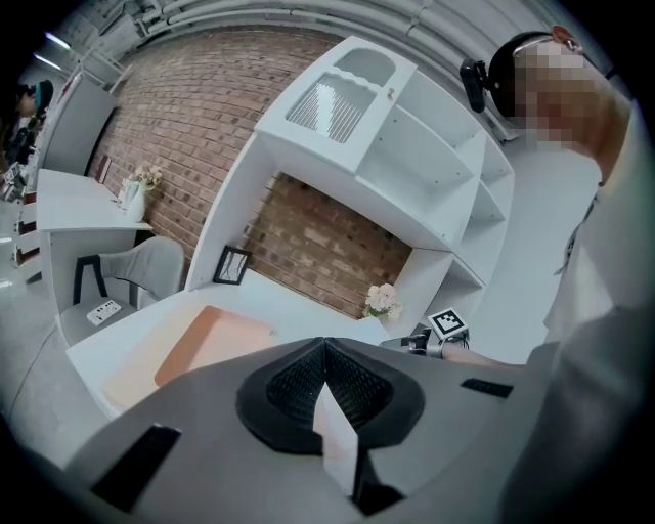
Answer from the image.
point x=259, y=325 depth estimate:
397 mm
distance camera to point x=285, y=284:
713 mm
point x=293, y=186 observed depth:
648 mm
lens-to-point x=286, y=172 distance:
567 mm
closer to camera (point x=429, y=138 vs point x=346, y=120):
point x=346, y=120
